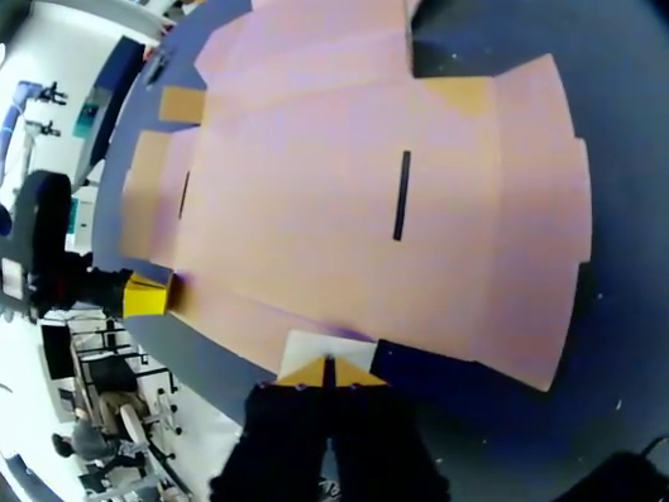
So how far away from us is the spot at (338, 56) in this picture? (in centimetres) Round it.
14 centimeters.

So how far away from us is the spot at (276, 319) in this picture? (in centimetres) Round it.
15 centimeters.

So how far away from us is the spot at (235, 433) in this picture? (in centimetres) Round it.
118 centimeters.

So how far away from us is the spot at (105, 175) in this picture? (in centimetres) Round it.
42 centimeters.

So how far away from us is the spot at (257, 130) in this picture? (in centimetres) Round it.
17 centimeters.

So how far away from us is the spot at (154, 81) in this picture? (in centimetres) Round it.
35 centimeters.

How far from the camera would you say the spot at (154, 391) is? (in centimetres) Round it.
165 centimeters.

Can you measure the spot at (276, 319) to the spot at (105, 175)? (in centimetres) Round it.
61 centimeters.

